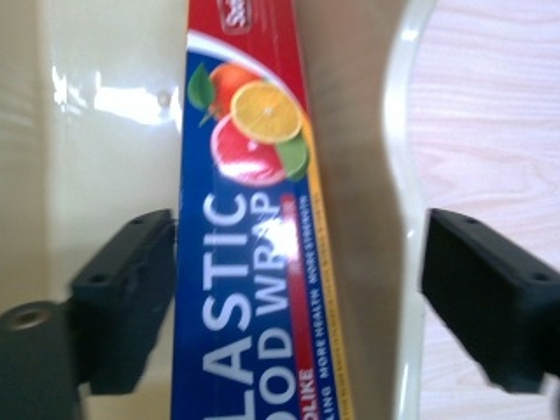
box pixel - (x=242, y=263)
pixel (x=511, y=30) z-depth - 30.4 centimetres.
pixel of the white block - Not found.
